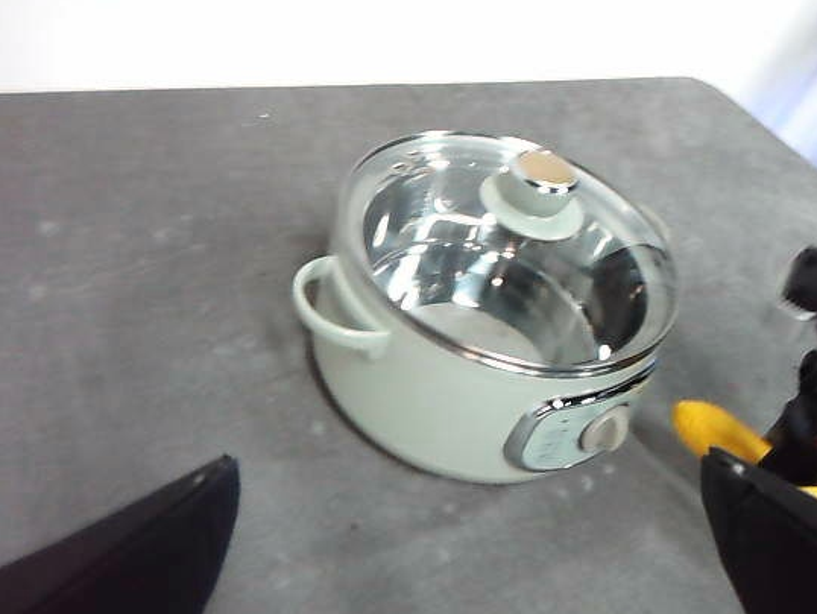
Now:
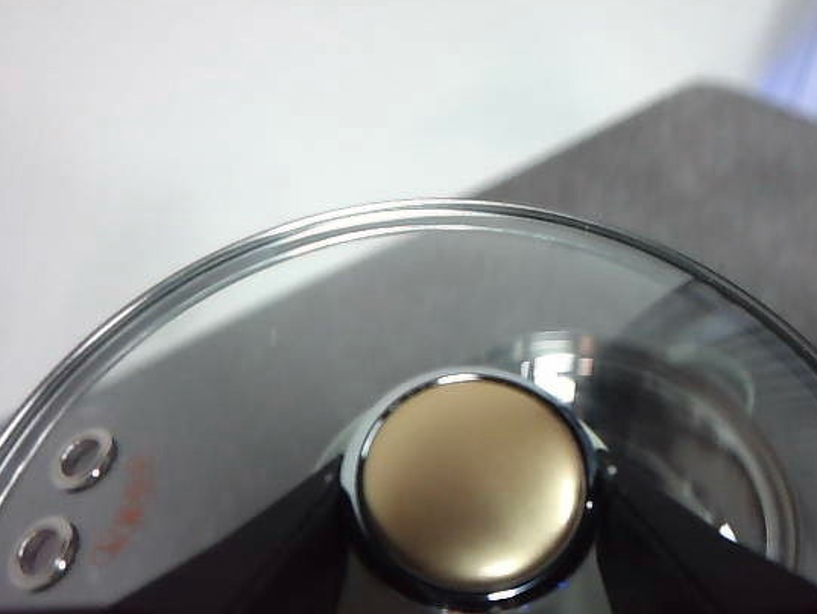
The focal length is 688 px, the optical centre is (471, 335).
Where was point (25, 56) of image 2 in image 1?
out of view
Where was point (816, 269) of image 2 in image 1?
[739, 235]
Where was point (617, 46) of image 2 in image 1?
[640, 9]
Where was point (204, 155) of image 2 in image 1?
out of view
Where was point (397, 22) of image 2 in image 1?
out of view
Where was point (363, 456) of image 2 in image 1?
moved
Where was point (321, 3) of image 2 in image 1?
out of view
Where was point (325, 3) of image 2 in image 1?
out of view
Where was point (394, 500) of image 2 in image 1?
moved
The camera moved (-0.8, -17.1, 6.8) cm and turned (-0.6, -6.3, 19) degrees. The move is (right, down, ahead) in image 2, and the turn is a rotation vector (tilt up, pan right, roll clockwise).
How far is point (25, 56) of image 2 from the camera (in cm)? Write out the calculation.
Same point in image 1: out of view, so can't triangulate
Estimated depth ≈ 46.9 cm
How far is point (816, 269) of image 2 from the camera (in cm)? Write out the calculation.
Same point in image 1: (739, 235)
Lens distortion: small
With the camera's turn undone = (739, 235) rotated by (0.6, 6.3, -19) degrees = (778, 124)
Disparity in y = 124 − 269 = -145 px
Pixels from centre = 124 − 335 = -211 px
Depth = (focal length × move down − pixels from centre × move ahead) / disparity = (688 × (-17.1) − (-211) × 6.8) / (-145) = (-11764.8 − (-1434.8)) / (-145) = -10330 / (-145) = 71.2 cm
